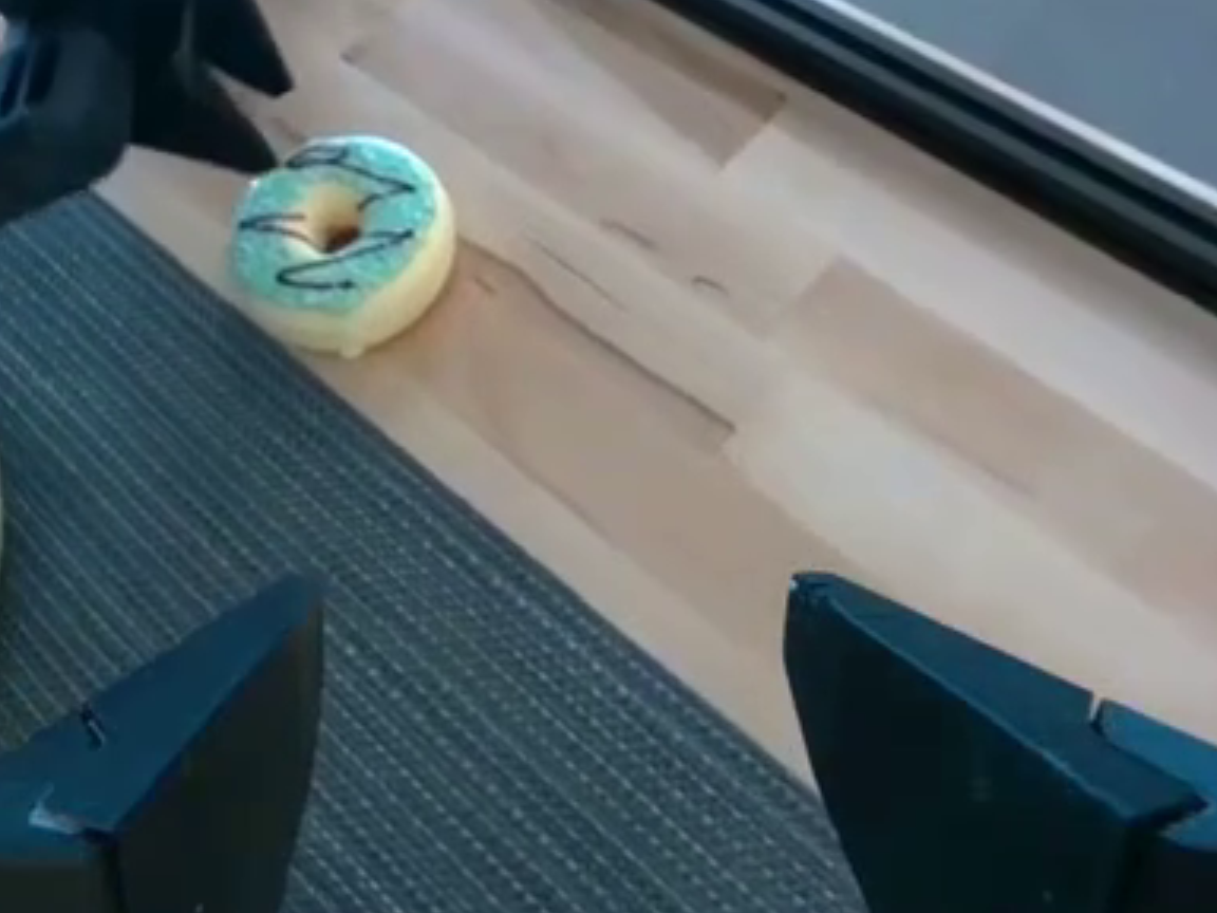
Would you mind estimating how wide the small blue-topped donut at x=347, y=226 is? Answer in a sentence.
Answer: I'd put it at 0.080 m.
Depth reading at the small blue-topped donut at x=347, y=226? Tell me briefly.
Answer: Around 0.373 m.
